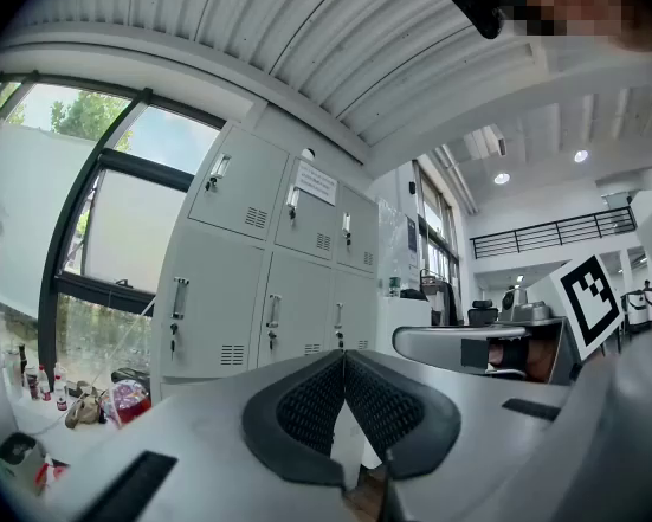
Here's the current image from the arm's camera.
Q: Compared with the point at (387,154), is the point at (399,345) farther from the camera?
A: no
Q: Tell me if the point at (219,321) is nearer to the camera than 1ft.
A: no
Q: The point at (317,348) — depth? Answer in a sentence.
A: That's 2ft.
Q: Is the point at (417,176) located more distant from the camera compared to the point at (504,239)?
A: no
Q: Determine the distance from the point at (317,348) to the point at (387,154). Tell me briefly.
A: ~6ft
